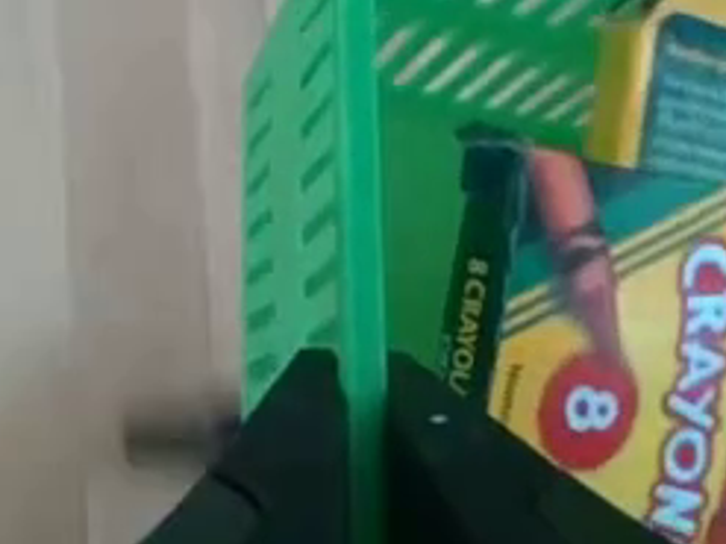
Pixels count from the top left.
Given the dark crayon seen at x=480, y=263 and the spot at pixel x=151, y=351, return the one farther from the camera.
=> the spot at pixel x=151, y=351
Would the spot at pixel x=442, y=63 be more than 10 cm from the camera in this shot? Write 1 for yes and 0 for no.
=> 1
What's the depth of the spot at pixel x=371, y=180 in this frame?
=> 10.8 cm
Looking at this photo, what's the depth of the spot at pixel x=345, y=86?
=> 11.2 cm
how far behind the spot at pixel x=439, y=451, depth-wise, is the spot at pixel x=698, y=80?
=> 9.0 cm
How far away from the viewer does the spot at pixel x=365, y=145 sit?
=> 11.0 cm
